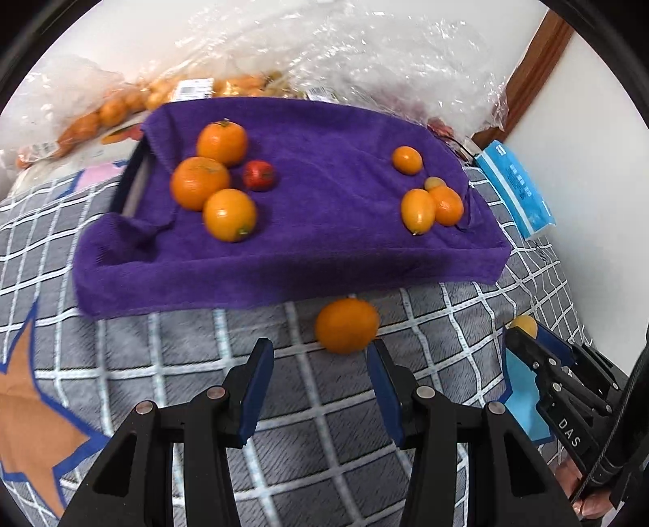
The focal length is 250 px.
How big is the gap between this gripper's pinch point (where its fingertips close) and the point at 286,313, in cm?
3.0

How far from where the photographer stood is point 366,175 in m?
0.220

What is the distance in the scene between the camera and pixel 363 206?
0.652ft

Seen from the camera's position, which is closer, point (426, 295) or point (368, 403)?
point (368, 403)

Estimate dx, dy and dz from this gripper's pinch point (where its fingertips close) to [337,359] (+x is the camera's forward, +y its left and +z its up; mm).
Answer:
(12, -11, -11)

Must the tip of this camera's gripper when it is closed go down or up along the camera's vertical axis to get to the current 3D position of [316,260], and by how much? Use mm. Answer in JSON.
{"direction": "up", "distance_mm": 46}

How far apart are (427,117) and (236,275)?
34.6 cm

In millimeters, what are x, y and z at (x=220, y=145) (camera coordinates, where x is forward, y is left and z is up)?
(160, 77, 104)

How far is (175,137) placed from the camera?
176 millimetres

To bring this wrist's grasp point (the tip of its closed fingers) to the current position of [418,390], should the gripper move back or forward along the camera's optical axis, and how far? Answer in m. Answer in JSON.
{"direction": "back", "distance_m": 0.055}

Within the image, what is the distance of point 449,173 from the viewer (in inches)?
9.53

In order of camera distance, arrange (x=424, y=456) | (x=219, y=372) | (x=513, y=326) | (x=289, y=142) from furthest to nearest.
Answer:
1. (x=289, y=142)
2. (x=513, y=326)
3. (x=219, y=372)
4. (x=424, y=456)

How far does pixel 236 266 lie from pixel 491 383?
0.210 meters

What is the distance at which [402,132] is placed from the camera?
25.6 cm

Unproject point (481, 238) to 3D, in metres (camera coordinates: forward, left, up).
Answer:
(0.213, -0.164, 0.044)

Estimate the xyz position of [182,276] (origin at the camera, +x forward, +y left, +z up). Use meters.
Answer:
(0.109, 0.067, 0.003)

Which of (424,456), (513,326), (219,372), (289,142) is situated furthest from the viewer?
(289,142)

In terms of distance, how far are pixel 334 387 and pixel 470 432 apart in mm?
86

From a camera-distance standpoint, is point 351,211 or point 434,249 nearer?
point 434,249

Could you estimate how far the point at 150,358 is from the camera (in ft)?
0.369

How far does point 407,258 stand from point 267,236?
0.303 ft

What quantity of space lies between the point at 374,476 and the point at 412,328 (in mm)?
104

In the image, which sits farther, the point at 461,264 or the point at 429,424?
the point at 461,264

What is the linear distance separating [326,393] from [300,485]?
0.057 m

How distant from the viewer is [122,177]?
0.124 metres

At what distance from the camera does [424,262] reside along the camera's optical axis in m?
0.156

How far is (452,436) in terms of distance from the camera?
53 mm
